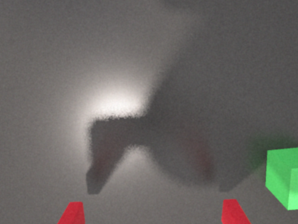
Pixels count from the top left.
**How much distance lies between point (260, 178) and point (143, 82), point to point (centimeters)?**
Close to 9.1 cm.

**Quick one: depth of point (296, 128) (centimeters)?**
11.3 cm or so.

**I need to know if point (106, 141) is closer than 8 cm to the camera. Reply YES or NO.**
NO.

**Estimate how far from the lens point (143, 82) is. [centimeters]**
The depth is 10.9 cm.

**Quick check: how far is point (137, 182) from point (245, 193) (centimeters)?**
Looks like 6.7 cm.

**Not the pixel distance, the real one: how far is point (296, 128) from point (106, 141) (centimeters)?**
Best guess: 10.8 cm.

